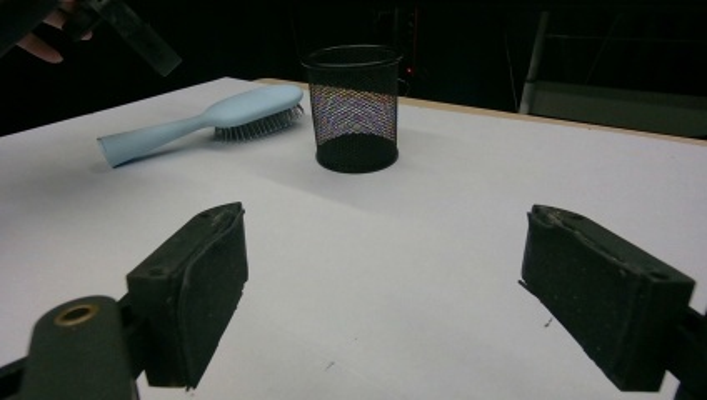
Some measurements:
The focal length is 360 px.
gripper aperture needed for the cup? Width-wise, the cup comes in at 0.076m.
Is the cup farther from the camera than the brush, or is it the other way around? In terms of distance to the camera, between the cup and the brush the larger belongs to the brush.
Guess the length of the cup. The physical length of the cup comes to roughly 0.127m.
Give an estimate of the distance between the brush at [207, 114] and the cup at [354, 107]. The estimated distance from the cup to the brush is 0.188m.
